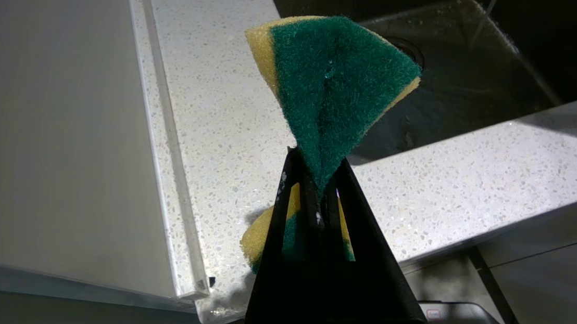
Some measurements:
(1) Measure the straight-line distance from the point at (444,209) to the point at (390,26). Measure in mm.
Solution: Approximately 484 millimeters.
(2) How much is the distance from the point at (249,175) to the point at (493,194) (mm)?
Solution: Approximately 231 millimeters.
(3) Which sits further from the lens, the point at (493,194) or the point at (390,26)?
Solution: The point at (390,26).
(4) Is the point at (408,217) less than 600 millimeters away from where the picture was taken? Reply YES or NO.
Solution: YES.
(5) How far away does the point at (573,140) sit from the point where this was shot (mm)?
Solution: Approximately 336 millimeters.
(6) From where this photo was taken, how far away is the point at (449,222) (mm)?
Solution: Approximately 307 millimeters.
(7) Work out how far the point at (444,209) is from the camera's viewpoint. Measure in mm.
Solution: Approximately 313 millimeters.
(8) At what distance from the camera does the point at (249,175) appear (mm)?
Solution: Approximately 330 millimeters.
